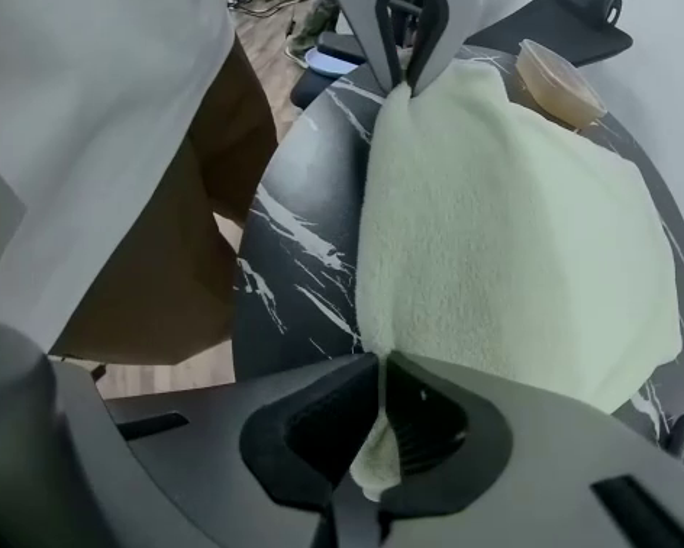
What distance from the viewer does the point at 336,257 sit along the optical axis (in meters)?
0.130

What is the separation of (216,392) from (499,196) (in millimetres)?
181

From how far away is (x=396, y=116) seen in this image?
0.130 metres

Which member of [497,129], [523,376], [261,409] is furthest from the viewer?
[497,129]

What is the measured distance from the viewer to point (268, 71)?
1.142 m

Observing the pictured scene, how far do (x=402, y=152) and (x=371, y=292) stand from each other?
0.094 m

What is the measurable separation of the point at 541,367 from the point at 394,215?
0.134 meters

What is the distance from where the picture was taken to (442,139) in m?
0.129

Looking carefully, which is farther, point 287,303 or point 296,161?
point 296,161

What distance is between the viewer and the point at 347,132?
0.500ft

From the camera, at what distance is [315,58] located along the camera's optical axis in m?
0.471

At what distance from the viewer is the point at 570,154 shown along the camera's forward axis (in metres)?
0.122

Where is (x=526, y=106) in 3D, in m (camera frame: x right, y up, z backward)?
(0.222, 0.203, -0.162)

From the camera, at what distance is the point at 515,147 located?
119 millimetres

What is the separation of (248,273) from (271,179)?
6.8 centimetres

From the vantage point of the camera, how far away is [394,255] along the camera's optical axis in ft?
0.391

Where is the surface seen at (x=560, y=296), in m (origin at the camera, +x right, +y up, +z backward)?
(0.142, -0.020, -0.103)

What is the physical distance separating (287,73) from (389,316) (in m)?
1.729

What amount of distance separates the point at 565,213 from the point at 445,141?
0.116m

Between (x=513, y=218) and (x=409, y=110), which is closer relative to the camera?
(x=513, y=218)

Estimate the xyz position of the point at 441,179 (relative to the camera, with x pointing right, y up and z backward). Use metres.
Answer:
(0.064, 0.062, -0.125)

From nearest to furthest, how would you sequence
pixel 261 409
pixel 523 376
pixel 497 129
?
pixel 261 409
pixel 523 376
pixel 497 129

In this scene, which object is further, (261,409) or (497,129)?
(497,129)
